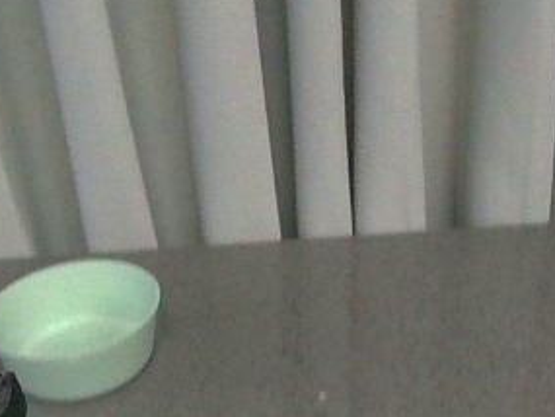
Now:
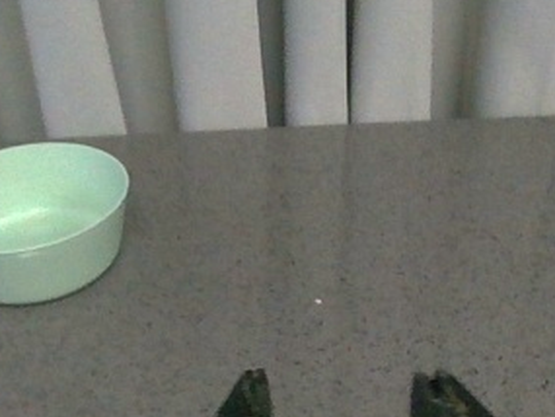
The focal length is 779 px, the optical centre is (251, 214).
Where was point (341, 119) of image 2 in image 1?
[346, 231]
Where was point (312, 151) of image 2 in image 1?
[319, 261]
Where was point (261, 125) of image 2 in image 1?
[275, 238]
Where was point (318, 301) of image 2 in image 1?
[322, 395]
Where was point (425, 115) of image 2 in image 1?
[421, 225]
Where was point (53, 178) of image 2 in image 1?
[95, 290]
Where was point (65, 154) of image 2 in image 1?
[105, 270]
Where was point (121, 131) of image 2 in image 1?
[153, 246]
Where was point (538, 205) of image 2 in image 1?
[518, 307]
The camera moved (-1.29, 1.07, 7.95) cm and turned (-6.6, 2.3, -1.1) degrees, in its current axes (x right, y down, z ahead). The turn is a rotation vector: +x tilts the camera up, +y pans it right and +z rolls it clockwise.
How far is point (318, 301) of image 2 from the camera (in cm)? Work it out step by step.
Same point in image 1: (322, 395)
Lens distortion: small
Without the rotation = (322, 395) rotated by (6.6, -2.3, 1.1) degrees = (287, 303)
Parallax in x = 287 - 318 = -31 px
Pixels from centre = 287 - 251 = 36 px
Depth = (focal length * move right - pixels from centre * move ahead) / parallax = (779 * (-1.29) - 36 * 7.95) / (-31) = (-1004.91 - 286.2) / (-31) = -1291.11 / (-31) = 41.6 cm
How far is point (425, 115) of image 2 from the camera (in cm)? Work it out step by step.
Same point in image 1: (421, 225)
Lens distortion: small
Without the rotation = (421, 225) rotated by (6.6, -2.3, 1.1) degrees = (390, 138)
Parallax in x = 390 - 425 = -35 px
Pixels from centre = 390 - 251 = 139 px
Depth = (focal length * move right - pixels from centre * move ahead) / parallax = (779 * (-1.29) - 139 * 7.95) / (-35) = (-1004.91 - 1105.05) / (-35) = -2109.96 / (-35) = 60.3 cm
